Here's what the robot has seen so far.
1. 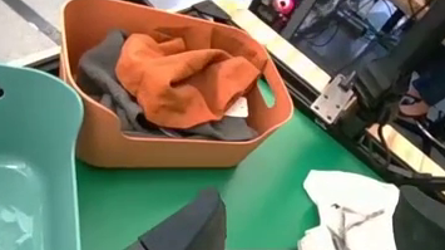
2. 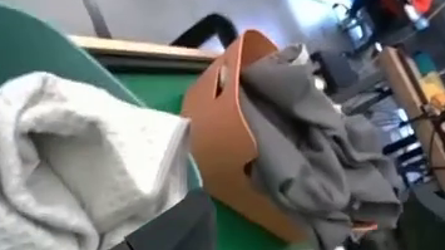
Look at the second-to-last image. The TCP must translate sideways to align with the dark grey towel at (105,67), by 20.7 cm to the left.
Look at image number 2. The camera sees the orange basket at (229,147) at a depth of 39.9 cm.
